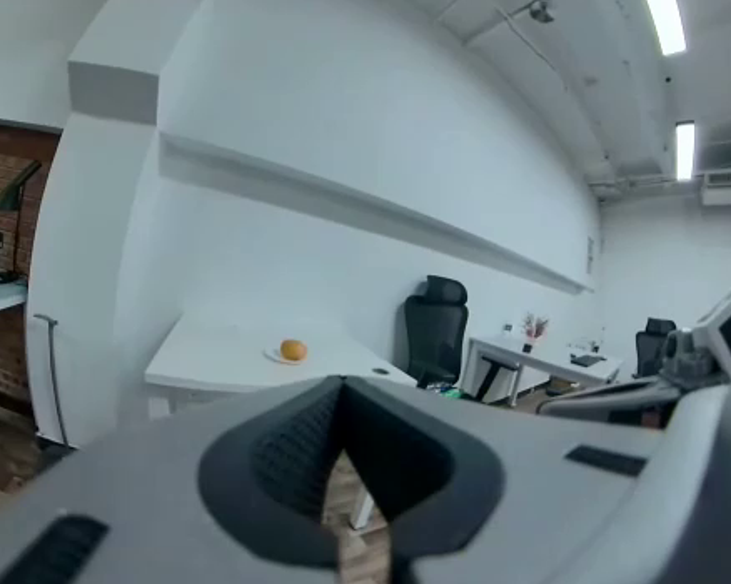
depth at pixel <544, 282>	2.62 meters
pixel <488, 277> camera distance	1.98 meters
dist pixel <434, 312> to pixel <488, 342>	0.61 meters
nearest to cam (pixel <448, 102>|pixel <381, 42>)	Pixel <381, 42>
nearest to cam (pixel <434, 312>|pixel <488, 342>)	Pixel <434, 312>
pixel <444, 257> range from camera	1.69 meters
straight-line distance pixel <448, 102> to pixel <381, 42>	0.59 meters
